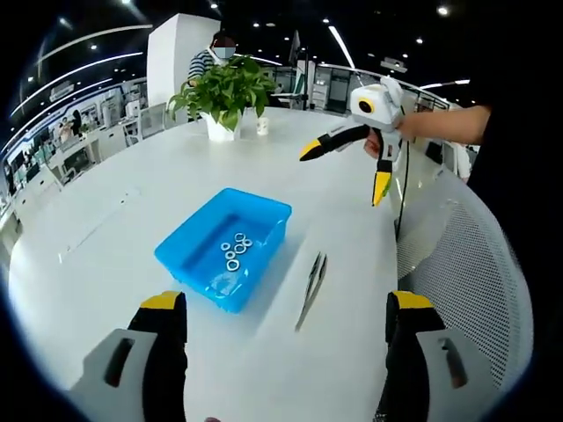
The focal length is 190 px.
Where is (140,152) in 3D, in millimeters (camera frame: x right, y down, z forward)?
(-639, -262, 609)

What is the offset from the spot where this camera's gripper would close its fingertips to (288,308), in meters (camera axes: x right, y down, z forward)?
(0.002, 0.057, 0.085)

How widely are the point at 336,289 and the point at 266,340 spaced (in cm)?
11.2

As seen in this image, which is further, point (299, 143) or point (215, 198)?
point (299, 143)

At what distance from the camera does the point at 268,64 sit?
14.848 ft

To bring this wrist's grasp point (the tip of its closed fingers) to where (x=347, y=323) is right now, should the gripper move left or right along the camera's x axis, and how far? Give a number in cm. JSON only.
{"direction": "right", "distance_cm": 7.3}

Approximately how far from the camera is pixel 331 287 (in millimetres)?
224

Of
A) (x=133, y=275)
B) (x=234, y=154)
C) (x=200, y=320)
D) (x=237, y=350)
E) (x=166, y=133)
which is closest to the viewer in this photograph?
(x=237, y=350)

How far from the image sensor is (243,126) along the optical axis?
88.6 centimetres

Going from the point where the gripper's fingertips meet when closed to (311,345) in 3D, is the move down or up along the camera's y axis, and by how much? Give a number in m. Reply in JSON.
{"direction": "down", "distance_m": 0.089}

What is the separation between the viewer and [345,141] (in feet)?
0.938

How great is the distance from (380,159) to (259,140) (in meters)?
0.540

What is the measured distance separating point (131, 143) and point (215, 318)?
2725 mm

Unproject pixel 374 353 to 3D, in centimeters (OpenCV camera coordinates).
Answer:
(10.4, 16.5, 14.7)

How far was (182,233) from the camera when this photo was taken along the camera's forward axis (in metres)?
0.223

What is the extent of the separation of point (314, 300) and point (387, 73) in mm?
6456

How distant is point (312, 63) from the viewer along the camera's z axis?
4.470m

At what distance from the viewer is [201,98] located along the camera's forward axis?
0.505m

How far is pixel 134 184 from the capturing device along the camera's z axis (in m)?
0.397

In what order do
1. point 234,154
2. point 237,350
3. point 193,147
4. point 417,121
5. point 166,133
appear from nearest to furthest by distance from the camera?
point 237,350 → point 417,121 → point 234,154 → point 193,147 → point 166,133

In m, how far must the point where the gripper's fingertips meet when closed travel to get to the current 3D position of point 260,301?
0.107

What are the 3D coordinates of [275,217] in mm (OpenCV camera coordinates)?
(-13, 9, 284)

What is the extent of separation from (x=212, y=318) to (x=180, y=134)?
917 millimetres

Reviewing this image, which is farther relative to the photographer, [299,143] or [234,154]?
[299,143]

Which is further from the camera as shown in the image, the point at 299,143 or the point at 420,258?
the point at 299,143

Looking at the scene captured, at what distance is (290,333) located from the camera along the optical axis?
6.85 inches

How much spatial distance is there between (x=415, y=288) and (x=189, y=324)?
322 mm
